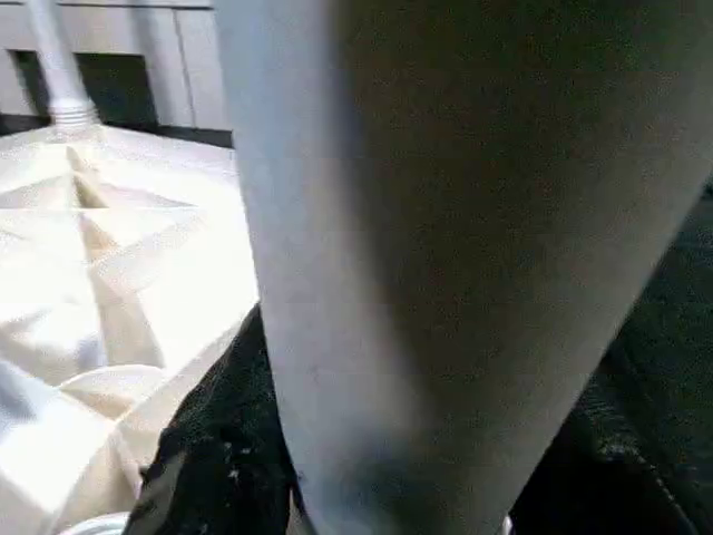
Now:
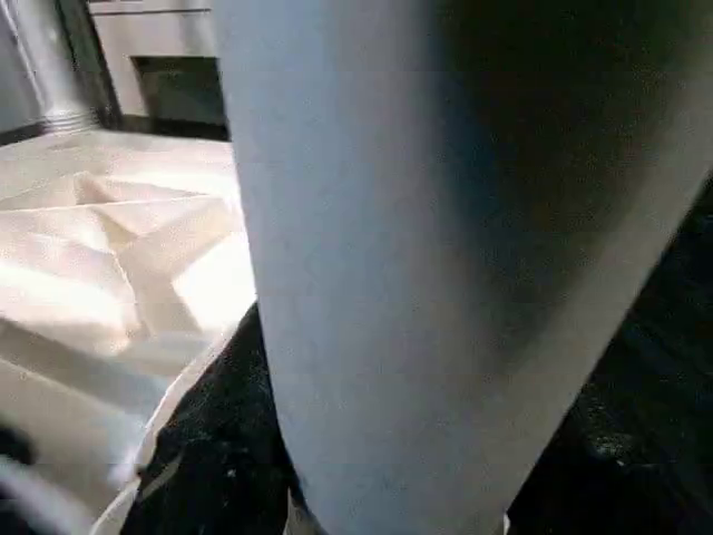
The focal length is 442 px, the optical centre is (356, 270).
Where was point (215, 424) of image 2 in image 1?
on the gripper
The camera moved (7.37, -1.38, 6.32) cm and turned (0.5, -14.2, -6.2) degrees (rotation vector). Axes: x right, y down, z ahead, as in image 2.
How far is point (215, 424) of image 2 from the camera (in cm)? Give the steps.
Same point in image 1: it moves with the camera, so can't triangulate
Depth ≈ 6.6 cm
